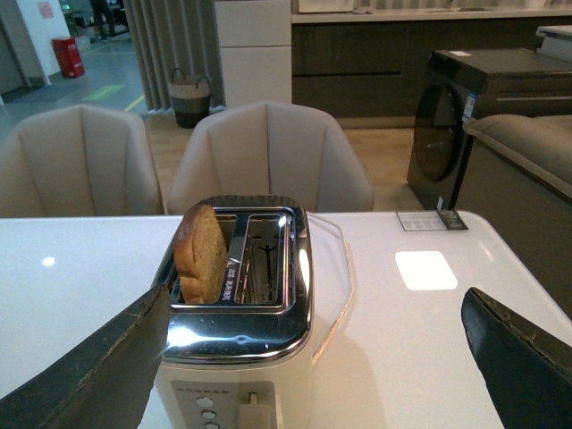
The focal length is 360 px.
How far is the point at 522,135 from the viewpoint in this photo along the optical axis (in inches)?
50.94

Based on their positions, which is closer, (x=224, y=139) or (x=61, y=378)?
(x=61, y=378)

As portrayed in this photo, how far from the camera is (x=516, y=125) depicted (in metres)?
1.350

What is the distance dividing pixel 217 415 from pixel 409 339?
313mm

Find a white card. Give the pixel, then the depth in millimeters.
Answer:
(431, 219), 752 millimeters

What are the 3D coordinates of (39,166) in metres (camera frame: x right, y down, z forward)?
(-0.651, -0.137, 0.932)

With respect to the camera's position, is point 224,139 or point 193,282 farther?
point 224,139

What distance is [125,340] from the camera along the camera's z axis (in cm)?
7.6

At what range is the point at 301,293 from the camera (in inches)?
12.29

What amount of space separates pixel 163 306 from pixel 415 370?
0.457 meters

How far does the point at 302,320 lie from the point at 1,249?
2.302 ft

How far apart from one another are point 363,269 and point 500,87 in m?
1.382

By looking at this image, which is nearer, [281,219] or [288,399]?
[288,399]

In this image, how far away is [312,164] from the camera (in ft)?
2.983

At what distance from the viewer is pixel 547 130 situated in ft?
4.104

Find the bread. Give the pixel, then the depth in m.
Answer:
(201, 254), 0.336 m

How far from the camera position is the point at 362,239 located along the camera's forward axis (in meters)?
0.700

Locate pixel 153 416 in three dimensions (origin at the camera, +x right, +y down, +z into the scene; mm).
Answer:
(-154, 230, 409)

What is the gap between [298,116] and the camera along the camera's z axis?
2.961ft
